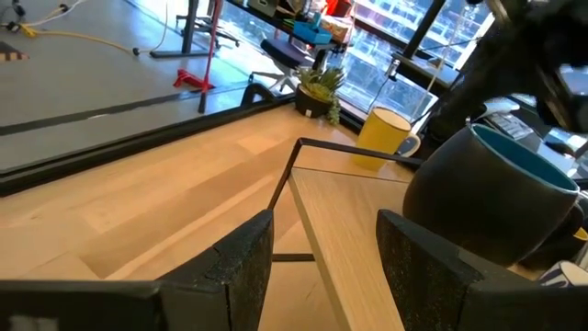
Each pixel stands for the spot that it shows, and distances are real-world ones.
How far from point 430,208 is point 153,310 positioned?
237 mm

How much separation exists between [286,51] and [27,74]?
1.842m

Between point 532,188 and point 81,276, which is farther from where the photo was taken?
point 81,276

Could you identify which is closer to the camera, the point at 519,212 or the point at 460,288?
the point at 460,288

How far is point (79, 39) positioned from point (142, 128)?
1.282 metres

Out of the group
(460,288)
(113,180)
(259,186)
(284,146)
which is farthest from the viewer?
(284,146)

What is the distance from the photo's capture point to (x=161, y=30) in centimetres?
317.2

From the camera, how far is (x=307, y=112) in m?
0.750

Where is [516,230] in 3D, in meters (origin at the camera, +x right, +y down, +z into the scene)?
(0.153, 0.043, 0.205)

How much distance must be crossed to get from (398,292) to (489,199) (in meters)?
0.162

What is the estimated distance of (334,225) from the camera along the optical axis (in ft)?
0.830

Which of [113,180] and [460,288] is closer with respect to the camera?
[460,288]

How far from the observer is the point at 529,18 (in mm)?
254

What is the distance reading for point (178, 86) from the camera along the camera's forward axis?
2.384 meters

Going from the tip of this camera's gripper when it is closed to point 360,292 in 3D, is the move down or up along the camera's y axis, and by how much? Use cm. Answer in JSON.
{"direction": "down", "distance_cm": 6.9}

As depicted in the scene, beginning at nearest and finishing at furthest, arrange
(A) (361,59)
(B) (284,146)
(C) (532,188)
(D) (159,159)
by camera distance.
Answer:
(C) (532,188)
(D) (159,159)
(B) (284,146)
(A) (361,59)

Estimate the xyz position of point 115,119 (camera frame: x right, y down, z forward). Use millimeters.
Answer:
(-1110, -302, 1805)

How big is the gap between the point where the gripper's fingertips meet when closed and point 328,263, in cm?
12.2

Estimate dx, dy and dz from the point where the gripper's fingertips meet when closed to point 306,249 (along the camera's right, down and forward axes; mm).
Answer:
(3, 93, 302)

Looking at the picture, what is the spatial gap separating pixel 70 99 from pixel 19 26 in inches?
38.79

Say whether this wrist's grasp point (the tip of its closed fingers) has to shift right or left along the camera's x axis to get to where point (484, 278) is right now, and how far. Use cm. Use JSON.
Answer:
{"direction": "right", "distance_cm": 2.8}

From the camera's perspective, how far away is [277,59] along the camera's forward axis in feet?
8.812

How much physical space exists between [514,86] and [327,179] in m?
0.197

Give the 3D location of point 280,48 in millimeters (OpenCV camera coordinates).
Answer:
(-145, -1075, 2659)

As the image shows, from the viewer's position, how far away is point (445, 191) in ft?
0.750

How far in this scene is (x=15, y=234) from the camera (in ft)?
0.930

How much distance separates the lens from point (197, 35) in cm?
337.1
